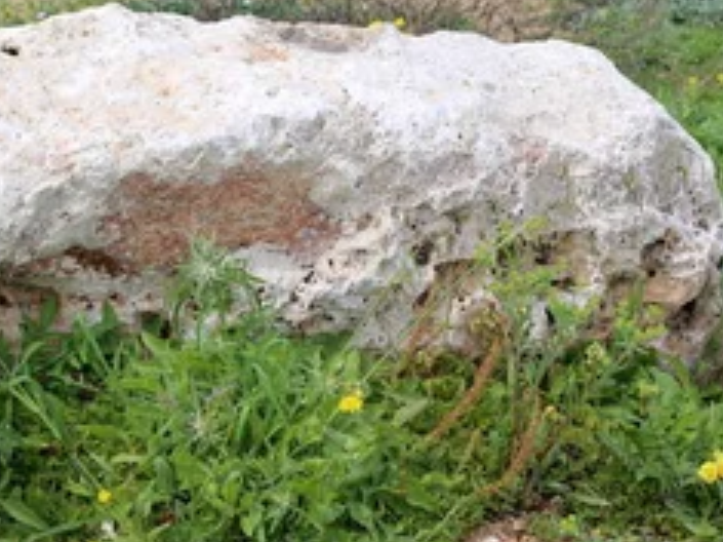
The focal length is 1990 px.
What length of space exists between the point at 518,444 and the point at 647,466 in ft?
0.96

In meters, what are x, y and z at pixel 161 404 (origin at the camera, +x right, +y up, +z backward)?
(-0.44, -0.30, -4.42)

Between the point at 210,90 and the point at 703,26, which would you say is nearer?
the point at 210,90

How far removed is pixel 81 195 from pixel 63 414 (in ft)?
1.67

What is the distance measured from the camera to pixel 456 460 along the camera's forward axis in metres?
4.56

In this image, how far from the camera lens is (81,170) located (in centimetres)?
452

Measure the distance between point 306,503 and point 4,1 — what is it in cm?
507

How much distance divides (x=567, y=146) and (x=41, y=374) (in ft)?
4.54

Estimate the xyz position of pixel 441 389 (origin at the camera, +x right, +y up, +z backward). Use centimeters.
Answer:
(19, -28, -473)

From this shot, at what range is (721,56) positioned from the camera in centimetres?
885

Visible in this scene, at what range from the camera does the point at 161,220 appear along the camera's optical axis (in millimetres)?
4642

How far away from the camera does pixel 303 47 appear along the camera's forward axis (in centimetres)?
519

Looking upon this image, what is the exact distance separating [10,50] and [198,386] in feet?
3.79

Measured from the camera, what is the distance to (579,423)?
4694mm

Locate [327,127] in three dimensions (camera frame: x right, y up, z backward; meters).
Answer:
(-0.08, 0.33, -4.68)

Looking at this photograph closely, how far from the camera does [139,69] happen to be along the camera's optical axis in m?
4.88

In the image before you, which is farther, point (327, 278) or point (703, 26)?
point (703, 26)

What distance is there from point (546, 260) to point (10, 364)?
4.34 feet

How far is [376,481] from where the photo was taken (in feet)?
14.3

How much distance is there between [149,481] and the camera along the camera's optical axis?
439cm
